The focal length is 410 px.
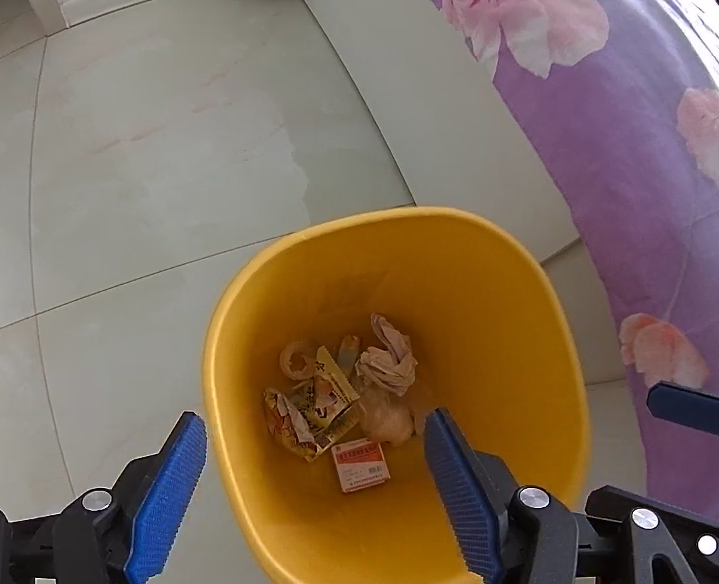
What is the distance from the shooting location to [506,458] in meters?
0.280

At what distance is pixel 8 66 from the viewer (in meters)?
0.626

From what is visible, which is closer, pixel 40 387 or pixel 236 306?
pixel 236 306

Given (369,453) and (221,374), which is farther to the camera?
(369,453)

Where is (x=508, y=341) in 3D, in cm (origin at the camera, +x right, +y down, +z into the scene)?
(10.9, 3.4, 28.2)

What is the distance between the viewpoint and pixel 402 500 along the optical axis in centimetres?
33.8

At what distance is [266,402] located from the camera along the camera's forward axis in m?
0.363

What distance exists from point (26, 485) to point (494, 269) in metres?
0.691

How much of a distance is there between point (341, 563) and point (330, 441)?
169 mm

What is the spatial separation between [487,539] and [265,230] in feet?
1.960

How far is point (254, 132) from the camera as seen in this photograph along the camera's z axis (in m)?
0.673

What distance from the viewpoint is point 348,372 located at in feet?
1.300

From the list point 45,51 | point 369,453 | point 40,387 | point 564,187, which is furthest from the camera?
point 45,51

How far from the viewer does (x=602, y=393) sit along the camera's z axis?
38.8 centimetres

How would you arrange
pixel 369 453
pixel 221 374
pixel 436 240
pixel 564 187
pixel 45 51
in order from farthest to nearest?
pixel 45 51 → pixel 369 453 → pixel 564 187 → pixel 436 240 → pixel 221 374

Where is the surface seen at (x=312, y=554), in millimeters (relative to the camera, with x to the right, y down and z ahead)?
(-26, 163, 217)

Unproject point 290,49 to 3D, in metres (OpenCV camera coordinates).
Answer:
(-0.134, -0.519, 0.755)

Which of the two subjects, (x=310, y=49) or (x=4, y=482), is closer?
(x=4, y=482)

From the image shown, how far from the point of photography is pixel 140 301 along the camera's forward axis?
54.9 centimetres

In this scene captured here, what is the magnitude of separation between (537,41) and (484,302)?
0.218 m

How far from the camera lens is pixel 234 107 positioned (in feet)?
2.242

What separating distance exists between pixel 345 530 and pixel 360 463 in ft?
0.304

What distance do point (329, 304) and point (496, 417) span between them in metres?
0.168
